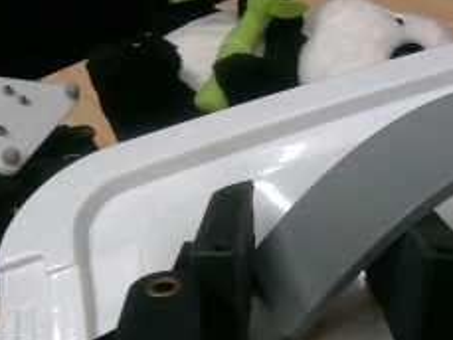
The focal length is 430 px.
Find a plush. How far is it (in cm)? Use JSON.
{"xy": [149, 70], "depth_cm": 21.2}
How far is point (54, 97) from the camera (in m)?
0.196
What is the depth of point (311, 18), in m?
0.267
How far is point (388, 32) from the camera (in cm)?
23.7
